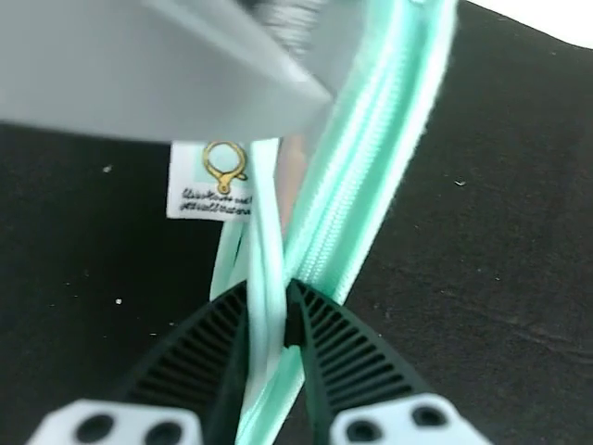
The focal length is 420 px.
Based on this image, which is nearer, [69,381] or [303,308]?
[303,308]

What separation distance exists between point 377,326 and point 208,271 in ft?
0.418

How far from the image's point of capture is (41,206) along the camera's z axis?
0.316 meters

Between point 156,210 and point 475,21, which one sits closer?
point 156,210

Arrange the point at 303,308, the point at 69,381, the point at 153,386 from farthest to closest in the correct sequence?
the point at 69,381
the point at 303,308
the point at 153,386

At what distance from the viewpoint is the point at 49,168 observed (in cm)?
33.0

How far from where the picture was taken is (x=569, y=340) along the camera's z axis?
30.5 centimetres

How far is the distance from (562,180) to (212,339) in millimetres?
371

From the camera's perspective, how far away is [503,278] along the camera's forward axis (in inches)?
12.65

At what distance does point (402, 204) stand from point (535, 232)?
0.109 m

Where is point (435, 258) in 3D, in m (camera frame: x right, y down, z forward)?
(0.109, 0.032, 0.324)

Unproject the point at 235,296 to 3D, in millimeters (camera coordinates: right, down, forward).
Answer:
(-17, 23, 122)

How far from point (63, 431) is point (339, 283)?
87 mm

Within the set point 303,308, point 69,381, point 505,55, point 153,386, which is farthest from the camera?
point 505,55

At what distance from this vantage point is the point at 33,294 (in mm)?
289

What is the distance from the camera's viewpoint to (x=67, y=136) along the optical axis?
34.3 cm

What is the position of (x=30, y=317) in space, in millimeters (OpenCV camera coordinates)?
(-177, 68, 282)

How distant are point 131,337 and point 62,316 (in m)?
0.049

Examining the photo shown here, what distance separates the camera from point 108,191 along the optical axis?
326 millimetres

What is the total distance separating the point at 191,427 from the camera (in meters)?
0.072

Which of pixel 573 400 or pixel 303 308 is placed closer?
pixel 303 308

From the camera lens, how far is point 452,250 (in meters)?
0.328

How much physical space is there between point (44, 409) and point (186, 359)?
22.8 centimetres
